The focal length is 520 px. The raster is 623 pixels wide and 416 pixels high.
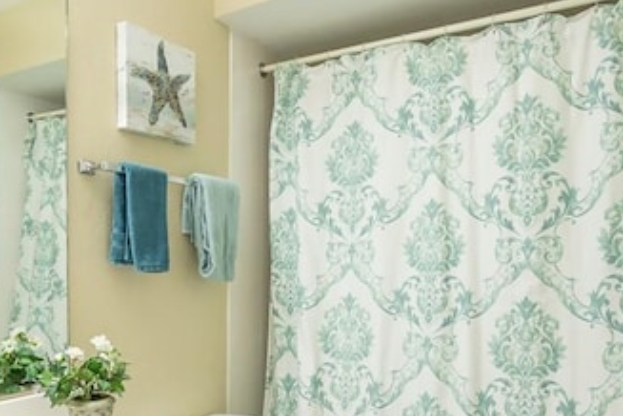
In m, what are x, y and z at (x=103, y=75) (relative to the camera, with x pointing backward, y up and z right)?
(-1.48, 0.36, -0.59)

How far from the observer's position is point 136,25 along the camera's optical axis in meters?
1.58

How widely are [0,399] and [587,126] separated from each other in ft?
5.68

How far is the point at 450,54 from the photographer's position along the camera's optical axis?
5.84 ft

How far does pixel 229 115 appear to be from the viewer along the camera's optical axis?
1.96 meters

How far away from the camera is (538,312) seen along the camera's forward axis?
1570 mm

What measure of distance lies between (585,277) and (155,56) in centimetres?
143

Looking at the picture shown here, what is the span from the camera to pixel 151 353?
153 centimetres

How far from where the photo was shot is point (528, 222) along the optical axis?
1616 mm

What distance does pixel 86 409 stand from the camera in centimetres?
112

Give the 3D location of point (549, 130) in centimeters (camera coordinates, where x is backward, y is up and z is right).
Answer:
(-163, 22, 70)

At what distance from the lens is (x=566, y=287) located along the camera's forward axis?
1.56m

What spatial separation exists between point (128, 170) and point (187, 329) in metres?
0.57

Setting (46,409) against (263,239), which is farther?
(263,239)

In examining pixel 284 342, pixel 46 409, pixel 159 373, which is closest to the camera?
pixel 46 409

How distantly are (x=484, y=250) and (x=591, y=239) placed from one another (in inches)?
11.4

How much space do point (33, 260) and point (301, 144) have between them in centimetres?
105

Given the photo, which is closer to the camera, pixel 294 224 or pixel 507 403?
pixel 507 403

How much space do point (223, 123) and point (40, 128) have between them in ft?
2.41

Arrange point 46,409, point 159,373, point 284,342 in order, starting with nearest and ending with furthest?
point 46,409 → point 159,373 → point 284,342

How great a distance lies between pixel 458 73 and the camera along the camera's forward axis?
1764 millimetres

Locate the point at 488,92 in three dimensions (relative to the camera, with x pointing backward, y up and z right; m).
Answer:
(-1.72, 0.35, 0.55)

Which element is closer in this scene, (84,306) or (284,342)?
(84,306)
